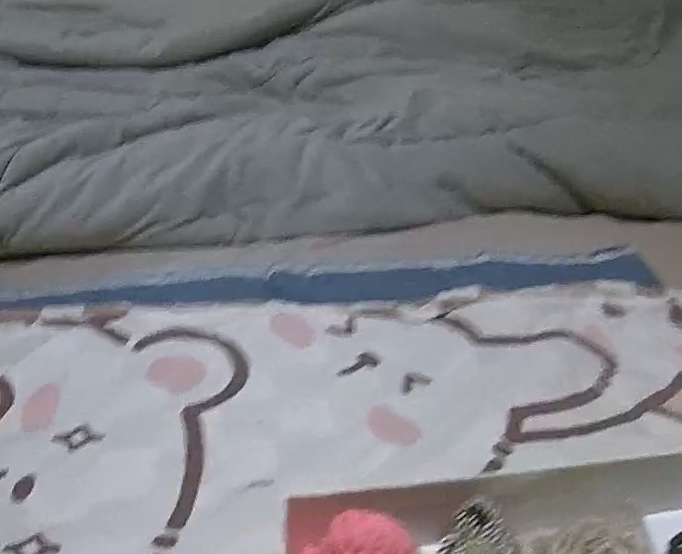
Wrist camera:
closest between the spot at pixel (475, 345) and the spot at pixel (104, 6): the spot at pixel (475, 345)
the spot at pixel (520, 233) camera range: 761 mm
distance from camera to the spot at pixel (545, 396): 477 mm
